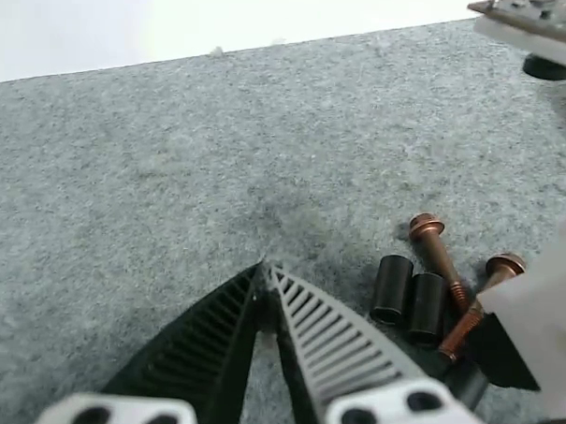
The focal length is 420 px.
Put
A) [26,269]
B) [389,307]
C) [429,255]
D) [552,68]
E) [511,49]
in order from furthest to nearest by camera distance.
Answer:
[511,49]
[26,269]
[429,255]
[389,307]
[552,68]

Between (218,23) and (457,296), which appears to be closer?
(457,296)

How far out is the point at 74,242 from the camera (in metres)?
0.275

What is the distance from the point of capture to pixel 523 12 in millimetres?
117

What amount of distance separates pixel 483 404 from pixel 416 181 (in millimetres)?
144

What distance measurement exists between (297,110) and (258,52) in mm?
114

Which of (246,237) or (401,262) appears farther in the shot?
(246,237)

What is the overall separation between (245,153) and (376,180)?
0.333 feet

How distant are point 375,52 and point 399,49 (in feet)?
0.079

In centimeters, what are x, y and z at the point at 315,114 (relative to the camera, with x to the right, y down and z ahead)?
(2.7, -8.0, 34.7)

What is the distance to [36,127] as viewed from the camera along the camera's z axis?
0.372m

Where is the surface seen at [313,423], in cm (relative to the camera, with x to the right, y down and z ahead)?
(0.6, 3.9, 7.8)

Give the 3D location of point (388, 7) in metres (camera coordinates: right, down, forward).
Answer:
(0.105, -0.202, 0.420)

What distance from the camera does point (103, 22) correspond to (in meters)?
0.400

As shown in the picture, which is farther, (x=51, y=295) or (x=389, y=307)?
(x=51, y=295)

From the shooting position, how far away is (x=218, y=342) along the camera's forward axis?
100mm

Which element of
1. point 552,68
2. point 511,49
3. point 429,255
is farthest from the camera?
point 511,49

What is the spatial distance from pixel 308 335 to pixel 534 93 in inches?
13.15

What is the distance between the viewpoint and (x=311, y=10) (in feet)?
1.357

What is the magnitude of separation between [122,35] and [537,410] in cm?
43.4

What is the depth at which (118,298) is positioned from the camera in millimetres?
242

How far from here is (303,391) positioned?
0.084 metres

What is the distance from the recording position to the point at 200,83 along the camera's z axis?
398 mm
